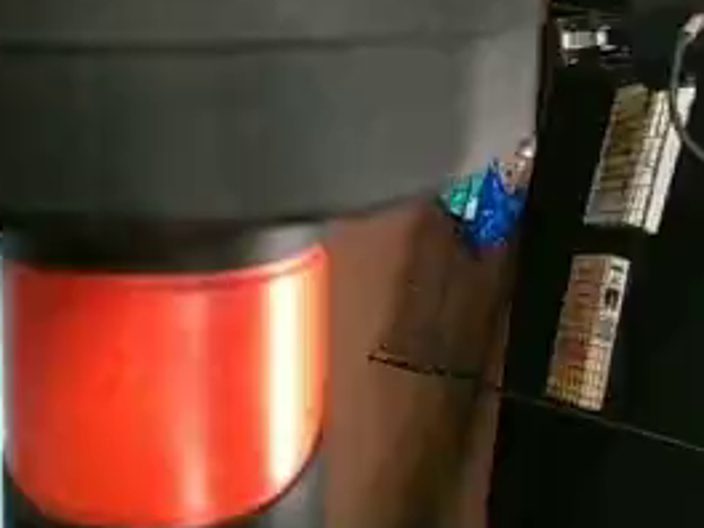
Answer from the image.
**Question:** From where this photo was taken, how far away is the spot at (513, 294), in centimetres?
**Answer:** The camera is 133.9 cm from the spot at (513, 294).

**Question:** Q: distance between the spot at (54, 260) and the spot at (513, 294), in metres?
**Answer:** Approximately 1.267 m.

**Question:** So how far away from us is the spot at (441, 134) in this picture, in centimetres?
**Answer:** Roughly 8.5 cm from the viewpoint.

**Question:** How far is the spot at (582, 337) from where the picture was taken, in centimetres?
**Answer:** Estimated at 111.3 cm.

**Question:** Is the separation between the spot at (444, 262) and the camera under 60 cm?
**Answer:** No

